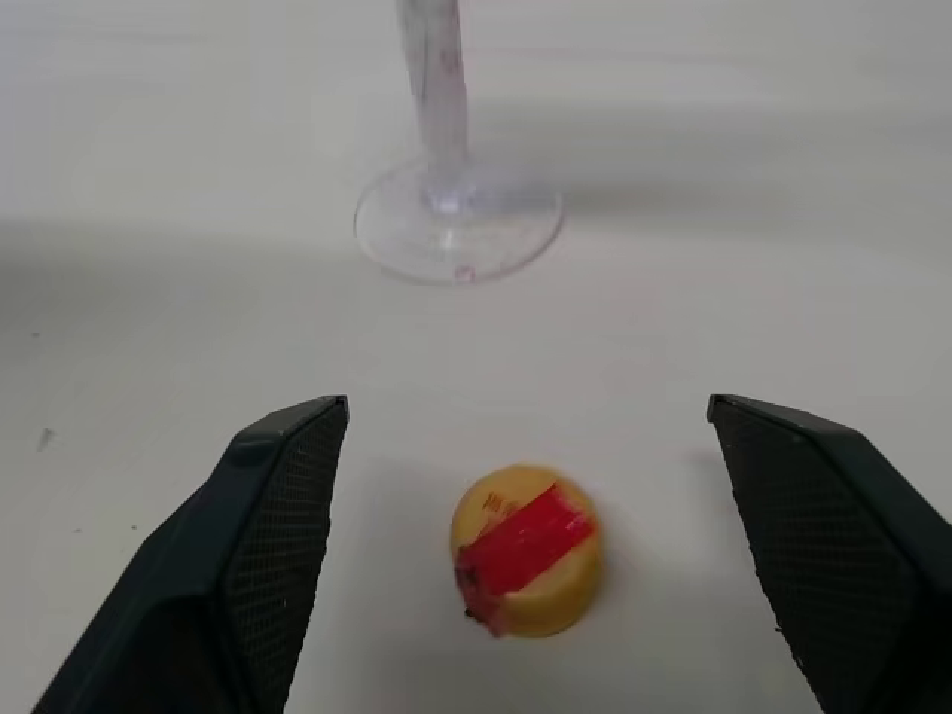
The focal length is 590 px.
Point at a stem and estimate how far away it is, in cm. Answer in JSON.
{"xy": [427, 88], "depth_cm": 16.9}
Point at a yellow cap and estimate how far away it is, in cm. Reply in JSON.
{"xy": [546, 606], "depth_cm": 11.0}
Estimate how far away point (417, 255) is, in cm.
20.5
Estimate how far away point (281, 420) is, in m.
0.085
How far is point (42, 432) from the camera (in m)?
0.163
